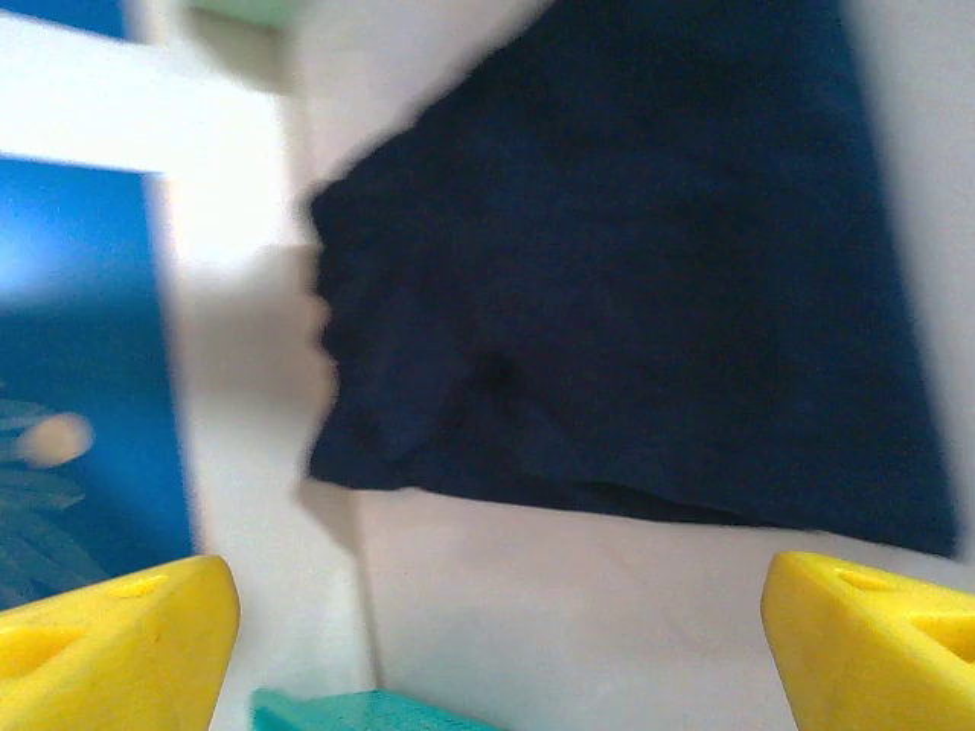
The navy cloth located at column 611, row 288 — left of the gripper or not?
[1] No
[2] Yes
[1]
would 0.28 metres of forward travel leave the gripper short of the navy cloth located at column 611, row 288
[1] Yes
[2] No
[2]
